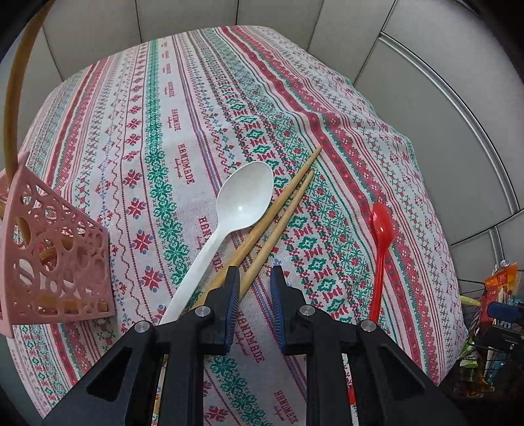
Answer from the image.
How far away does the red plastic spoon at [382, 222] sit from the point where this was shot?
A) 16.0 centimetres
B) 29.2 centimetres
A
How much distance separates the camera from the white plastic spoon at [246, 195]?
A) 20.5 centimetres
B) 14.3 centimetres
B
